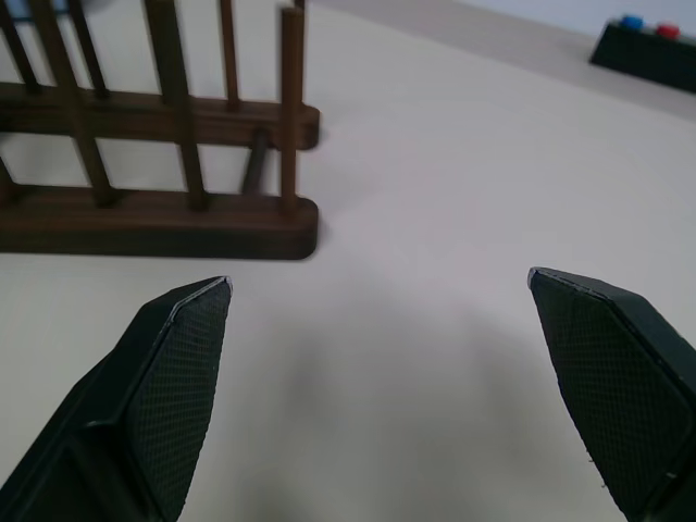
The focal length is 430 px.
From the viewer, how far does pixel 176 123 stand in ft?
0.53

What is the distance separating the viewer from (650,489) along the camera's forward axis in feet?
0.21

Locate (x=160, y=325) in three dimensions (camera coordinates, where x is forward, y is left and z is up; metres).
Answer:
(0.070, 0.030, -0.011)

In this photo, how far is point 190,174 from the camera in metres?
0.18

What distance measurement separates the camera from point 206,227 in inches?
7.17

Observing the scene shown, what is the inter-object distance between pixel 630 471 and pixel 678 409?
0.02 metres

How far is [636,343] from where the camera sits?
0.217 ft

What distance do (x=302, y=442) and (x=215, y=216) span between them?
0.10 m

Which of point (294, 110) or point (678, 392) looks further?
point (294, 110)

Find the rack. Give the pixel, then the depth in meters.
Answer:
(163, 222), 0.180 meters

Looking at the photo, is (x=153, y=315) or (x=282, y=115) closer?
(x=153, y=315)

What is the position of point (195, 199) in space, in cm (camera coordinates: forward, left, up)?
(18.3, 6.3, 2.6)

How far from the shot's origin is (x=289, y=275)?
18.1cm

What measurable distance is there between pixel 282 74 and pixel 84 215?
3.98 inches

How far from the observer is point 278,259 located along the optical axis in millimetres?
189

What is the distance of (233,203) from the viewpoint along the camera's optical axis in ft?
0.63

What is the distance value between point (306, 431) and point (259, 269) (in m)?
0.08

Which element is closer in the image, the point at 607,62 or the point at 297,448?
the point at 297,448
